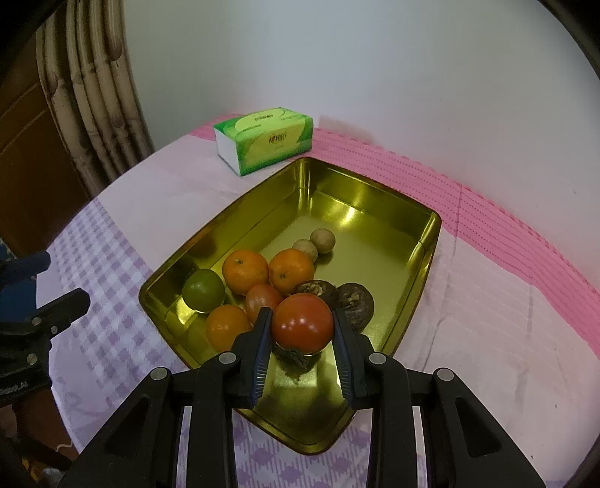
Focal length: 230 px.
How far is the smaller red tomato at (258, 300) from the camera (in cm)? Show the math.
Actual span ~ 2.8 cm
Edge pixels: (245, 309), (276, 289)
Span in pixels = sqrt((276 - 245)**2 + (309 - 289)**2) = 37 px
Depth = focal length * actual span / span in pixels = 230 * 2.8 / 37 = 17.4 cm
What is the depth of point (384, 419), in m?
0.049
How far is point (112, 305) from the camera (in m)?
0.189
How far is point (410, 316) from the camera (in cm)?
14.0
